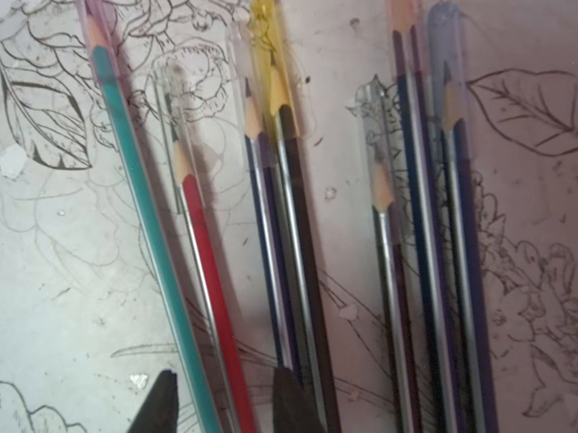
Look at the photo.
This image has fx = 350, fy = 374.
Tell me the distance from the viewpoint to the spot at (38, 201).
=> About 114 millimetres.
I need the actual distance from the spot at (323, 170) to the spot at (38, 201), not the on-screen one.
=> About 103 millimetres.
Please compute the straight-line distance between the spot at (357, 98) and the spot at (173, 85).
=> About 63 millimetres.
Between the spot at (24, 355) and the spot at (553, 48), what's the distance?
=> About 203 millimetres.
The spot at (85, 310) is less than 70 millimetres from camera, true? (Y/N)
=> N.
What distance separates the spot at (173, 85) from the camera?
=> About 118 millimetres.
